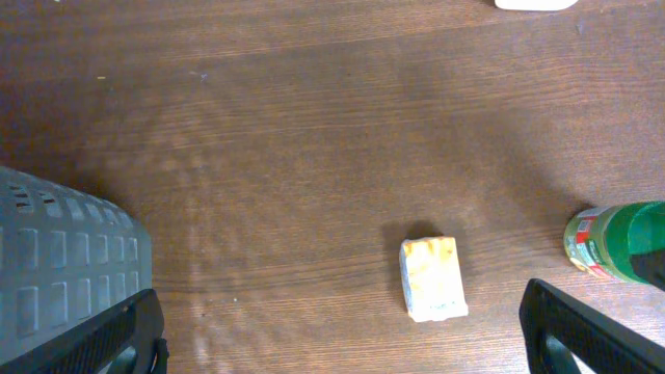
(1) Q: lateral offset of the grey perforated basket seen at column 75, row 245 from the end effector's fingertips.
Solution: Something like 18.5 cm to the left.
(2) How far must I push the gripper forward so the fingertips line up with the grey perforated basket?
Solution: Close to 12.6 cm.
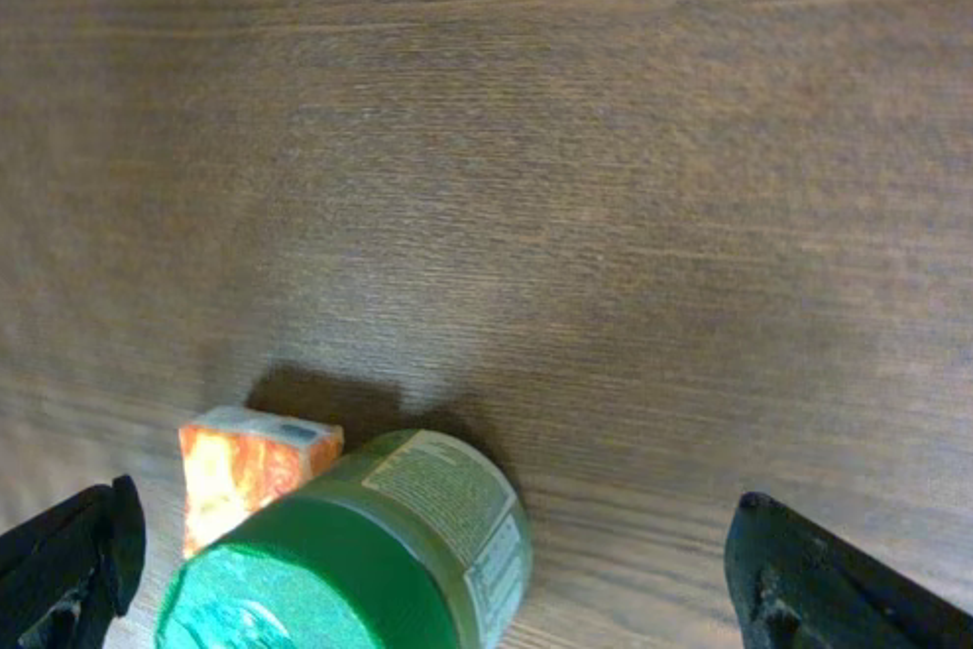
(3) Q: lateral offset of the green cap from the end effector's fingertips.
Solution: Something like 2.1 cm to the left.
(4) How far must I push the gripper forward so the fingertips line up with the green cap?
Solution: Close to 1.6 cm.
